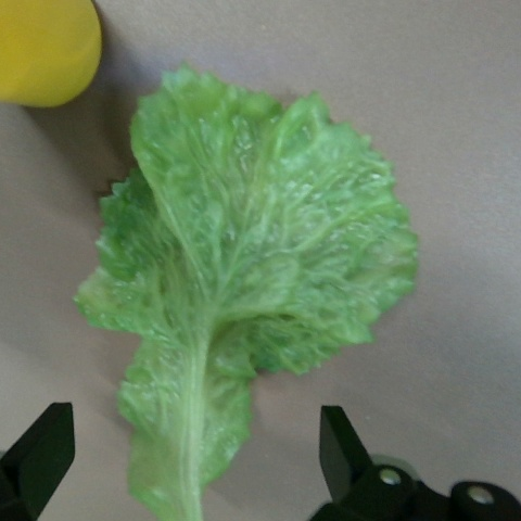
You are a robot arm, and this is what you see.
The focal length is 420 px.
Query: On which side, left or right, of the fingers is the lettuce leaf at pixel (258, 239)?
[A] left
[B] right
Result: [B] right
Query: right shift needed to reach the yellow squeeze bottle at pixel (16, 51)?
[A] Yes
[B] No
Result: [B] No
Query: In the gripper's frame of reference, is the yellow squeeze bottle at pixel (16, 51) up or down from the jaws' axis, and how much?
[A] up 12.1 cm
[B] down 12.1 cm
Result: [A] up 12.1 cm
Query: Which vertical way does the arm shift, in its camera's picture, to aim straight at the lettuce leaf at pixel (258, 239)?
[A] down
[B] up
Result: [B] up
